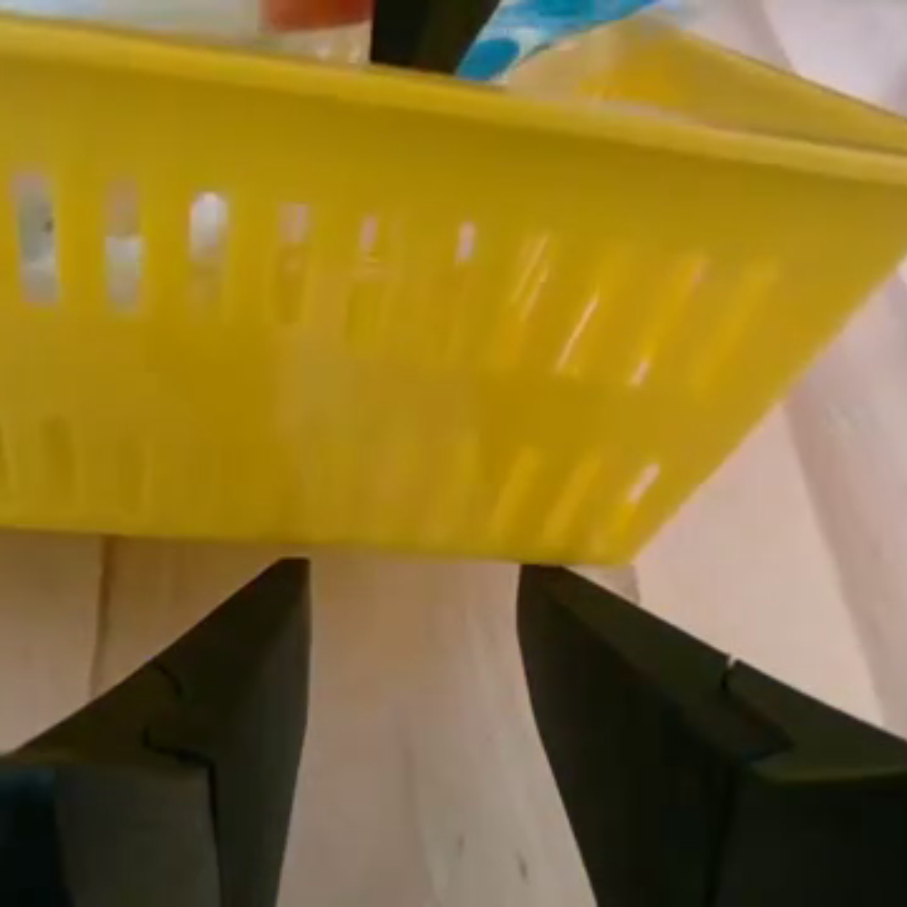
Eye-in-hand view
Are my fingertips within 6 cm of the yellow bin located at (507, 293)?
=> Yes.
